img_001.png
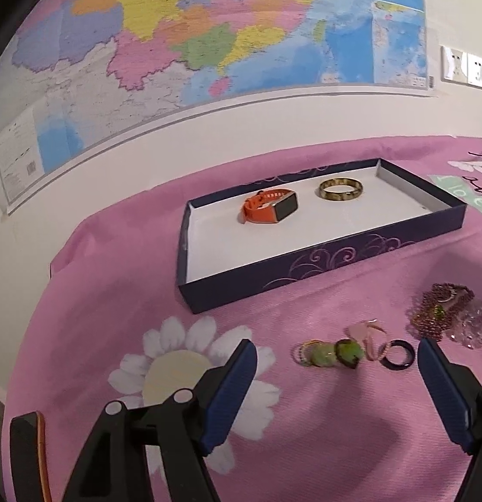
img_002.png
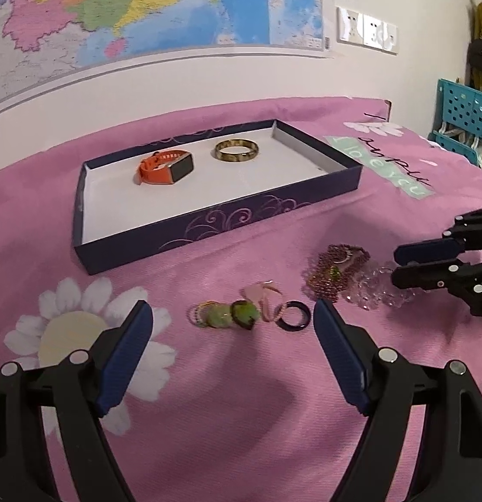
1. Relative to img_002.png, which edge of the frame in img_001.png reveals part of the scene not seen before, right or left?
left
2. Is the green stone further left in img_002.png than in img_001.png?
yes
